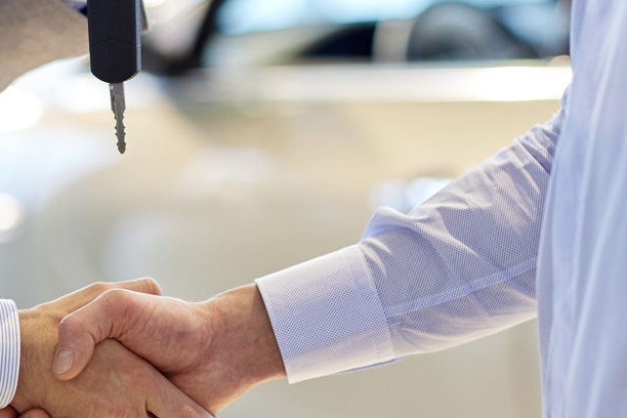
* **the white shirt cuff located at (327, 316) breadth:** 8.0 cm
